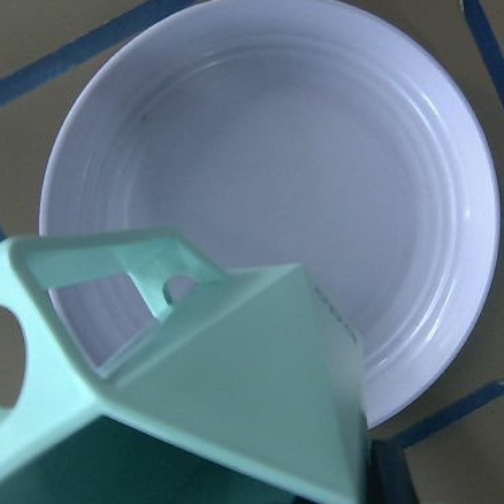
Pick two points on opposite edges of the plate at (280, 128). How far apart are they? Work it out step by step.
Physical span: about 19.2 cm
Edges: (106, 64), (488, 288)
Span in pixels = sqrt((488 - 106)^2 + (288 - 64)^2) = 443 px
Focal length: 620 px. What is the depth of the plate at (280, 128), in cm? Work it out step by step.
Depth = focal length * physical span / span in pixels = 620 * 19.2 / 443 = 26.9 cm
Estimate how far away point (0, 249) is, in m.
0.147
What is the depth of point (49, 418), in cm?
12.0
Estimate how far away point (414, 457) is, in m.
0.328
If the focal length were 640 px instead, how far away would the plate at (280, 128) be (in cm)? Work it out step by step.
Depth = focal length * physical span / span in pixels = 640 * 19.2 / 443 = 27.7 cm
